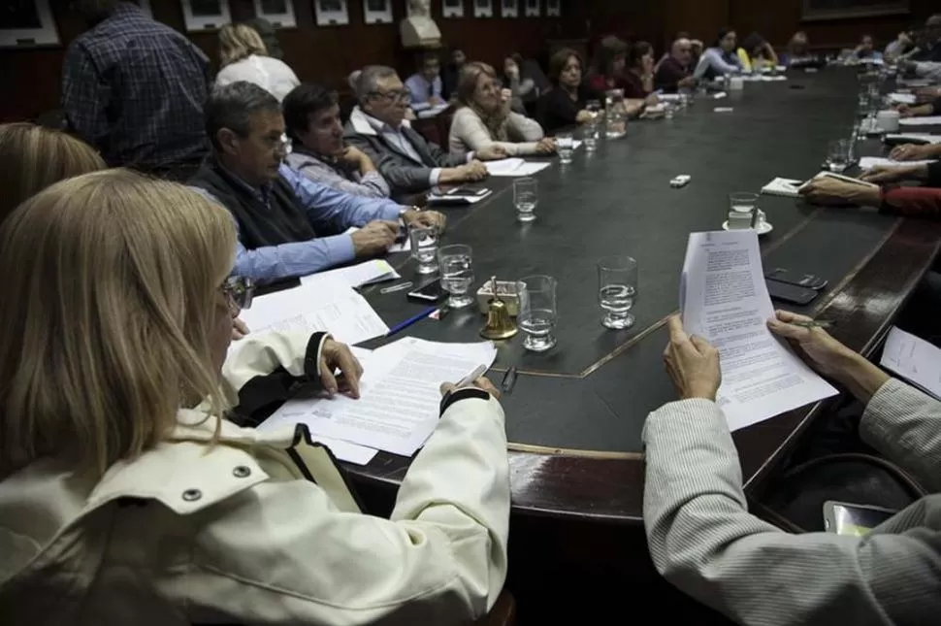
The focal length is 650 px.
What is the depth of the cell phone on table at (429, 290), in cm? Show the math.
Endpoints: (407, 297), (441, 284)
Real span ≈ 9.2 cm
Apparent span = √((441 - 407)² + (297 - 284)²) = 36 px
Distance = focal length · real span / apparent span = 650 · 9.2 / 36 = 166.1 cm
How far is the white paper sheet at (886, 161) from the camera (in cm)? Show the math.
Endpoints: (858, 167), (935, 160)
Real span ≈ 31.4 cm
Apparent span = √((935 - 858)² + (167 - 160)²) = 77 px
Distance = focal length · real span / apparent span = 650 · 31.4 / 77 = 265.1 cm
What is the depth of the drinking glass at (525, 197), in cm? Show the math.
Endpoints: (525, 177), (525, 222)
Real span ≈ 15.7 cm
Apparent span = 222 - 177 = 45 px
Distance = focal length · real span / apparent span = 650 · 15.7 / 45 = 226.8 cm
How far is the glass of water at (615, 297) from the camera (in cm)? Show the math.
Endpoints: (617, 256), (617, 330)
Real span ≈ 16.7 cm
Apparent span = 330 - 256 = 74 px
Distance = focal length · real span / apparent span = 650 · 16.7 / 74 = 146.7 cm
